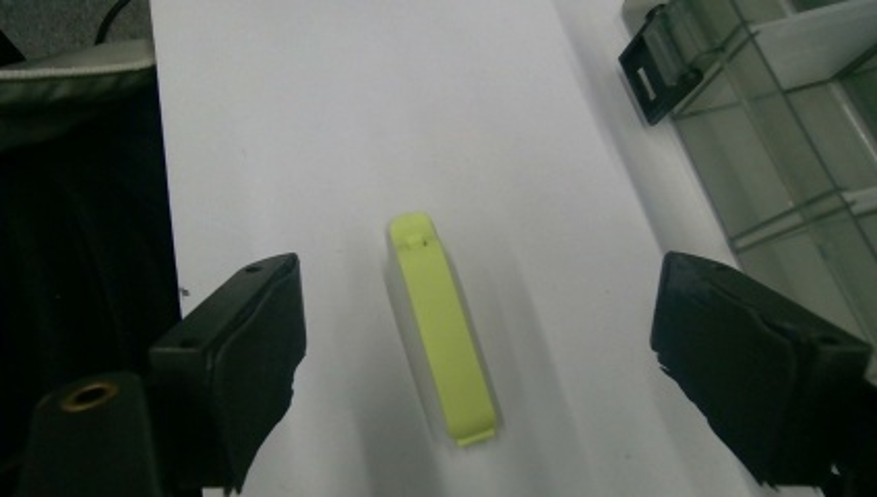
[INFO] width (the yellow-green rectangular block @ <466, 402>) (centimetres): 1.3
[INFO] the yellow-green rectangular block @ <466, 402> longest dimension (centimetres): 6.6
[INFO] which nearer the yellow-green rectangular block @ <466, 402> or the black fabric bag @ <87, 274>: yellow-green rectangular block
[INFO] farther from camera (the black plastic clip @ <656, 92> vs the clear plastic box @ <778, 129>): black plastic clip
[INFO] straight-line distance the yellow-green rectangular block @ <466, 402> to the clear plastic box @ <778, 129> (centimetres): 10.4
